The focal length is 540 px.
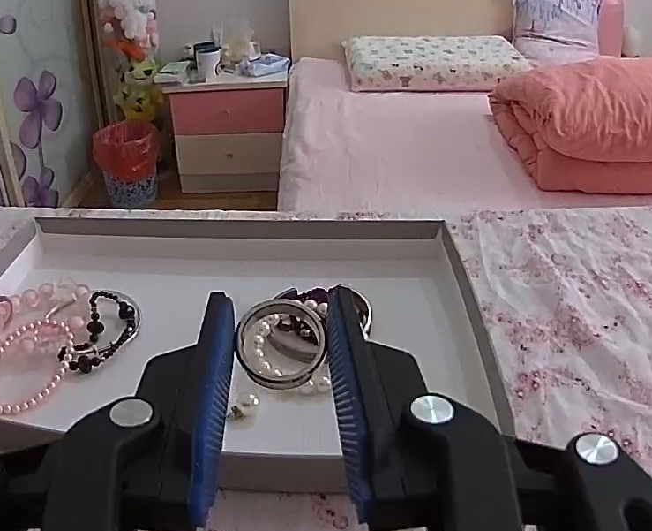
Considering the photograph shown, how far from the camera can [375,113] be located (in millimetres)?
1581

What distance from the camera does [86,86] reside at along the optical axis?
2081 mm

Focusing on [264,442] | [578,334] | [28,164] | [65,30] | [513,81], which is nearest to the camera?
[264,442]

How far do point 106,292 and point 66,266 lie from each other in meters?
0.070

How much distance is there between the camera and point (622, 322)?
13.26 inches

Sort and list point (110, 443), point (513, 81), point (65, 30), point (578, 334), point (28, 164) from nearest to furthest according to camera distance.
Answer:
1. point (110, 443)
2. point (578, 334)
3. point (513, 81)
4. point (28, 164)
5. point (65, 30)

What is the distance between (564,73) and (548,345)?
1.125 m

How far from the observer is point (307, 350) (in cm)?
31.8

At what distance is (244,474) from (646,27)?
2736 mm

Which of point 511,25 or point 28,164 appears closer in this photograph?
point 28,164

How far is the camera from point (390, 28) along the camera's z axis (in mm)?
2044

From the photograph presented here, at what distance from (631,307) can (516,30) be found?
196.9 cm

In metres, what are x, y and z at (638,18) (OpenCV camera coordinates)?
(1.527, -1.091, 2.090)

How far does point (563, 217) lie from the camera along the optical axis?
1.513 ft

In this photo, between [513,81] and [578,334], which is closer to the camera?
[578,334]

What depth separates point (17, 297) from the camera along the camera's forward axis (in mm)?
344

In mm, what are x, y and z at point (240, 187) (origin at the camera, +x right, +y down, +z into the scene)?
(-336, -303, 2109)

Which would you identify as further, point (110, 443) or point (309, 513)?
point (309, 513)

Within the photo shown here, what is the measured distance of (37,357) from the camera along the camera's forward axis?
31.1cm

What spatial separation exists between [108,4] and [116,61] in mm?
257

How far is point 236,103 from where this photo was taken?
75.83 inches

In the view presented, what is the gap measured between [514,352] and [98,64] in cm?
233.3

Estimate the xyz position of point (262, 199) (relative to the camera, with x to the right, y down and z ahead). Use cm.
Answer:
(-24.2, -25.1, 205.9)
